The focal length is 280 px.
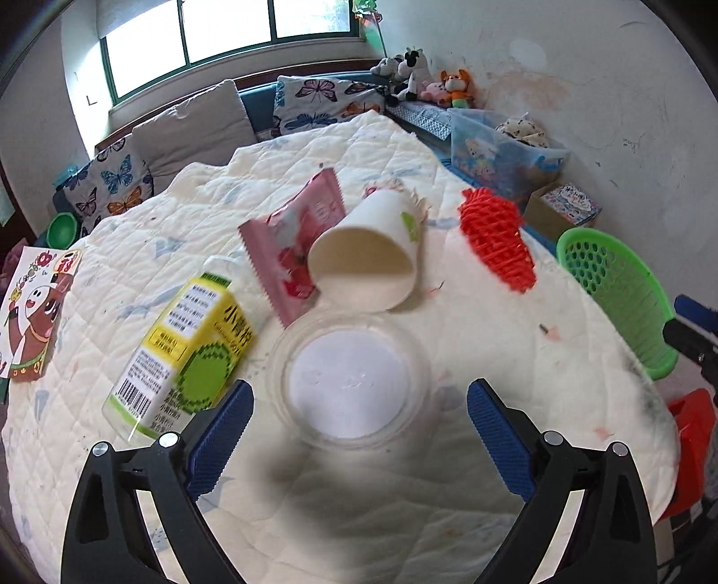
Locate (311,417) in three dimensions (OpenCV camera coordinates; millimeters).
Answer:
(-29, 68, 157)

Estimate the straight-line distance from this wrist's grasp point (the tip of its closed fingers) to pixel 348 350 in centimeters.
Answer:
5.4

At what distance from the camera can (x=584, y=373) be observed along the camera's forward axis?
0.523ft

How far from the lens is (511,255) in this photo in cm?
20.4

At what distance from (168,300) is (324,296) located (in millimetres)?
153

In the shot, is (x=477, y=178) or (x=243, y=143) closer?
(x=477, y=178)

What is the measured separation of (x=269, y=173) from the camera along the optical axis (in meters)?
0.35

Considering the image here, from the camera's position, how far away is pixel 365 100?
117.2 cm

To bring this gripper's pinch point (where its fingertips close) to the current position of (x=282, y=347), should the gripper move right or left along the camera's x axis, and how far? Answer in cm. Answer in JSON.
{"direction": "left", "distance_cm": 5.2}

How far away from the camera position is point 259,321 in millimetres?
200

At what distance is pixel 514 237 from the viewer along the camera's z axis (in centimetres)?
20.3

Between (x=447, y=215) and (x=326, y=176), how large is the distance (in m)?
0.14

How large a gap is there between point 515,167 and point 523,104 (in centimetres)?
41.6

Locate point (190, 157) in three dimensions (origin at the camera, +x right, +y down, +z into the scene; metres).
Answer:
(-0.827, -0.734, 1.038)

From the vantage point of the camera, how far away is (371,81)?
1.21m

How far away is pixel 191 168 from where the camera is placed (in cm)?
36.9

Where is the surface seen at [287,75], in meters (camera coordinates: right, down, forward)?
(-0.450, -1.460, 1.258)

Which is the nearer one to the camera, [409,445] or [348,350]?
[409,445]

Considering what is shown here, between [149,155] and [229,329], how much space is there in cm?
149.4

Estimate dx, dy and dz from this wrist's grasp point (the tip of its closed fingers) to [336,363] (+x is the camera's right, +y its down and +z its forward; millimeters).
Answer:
(-14, 3, 48)

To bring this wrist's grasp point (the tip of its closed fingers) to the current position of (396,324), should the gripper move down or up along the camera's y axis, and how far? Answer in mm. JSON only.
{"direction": "up", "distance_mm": 22}

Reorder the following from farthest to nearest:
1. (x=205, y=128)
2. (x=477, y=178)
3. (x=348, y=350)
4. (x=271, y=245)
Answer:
1. (x=205, y=128)
2. (x=477, y=178)
3. (x=348, y=350)
4. (x=271, y=245)

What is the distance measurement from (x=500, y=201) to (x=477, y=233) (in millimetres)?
38

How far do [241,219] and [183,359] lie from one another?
21.2 centimetres

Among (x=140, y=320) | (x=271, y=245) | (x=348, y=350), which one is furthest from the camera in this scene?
(x=140, y=320)

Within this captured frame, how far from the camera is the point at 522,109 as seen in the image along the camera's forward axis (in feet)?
2.56

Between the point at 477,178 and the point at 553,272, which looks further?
the point at 477,178
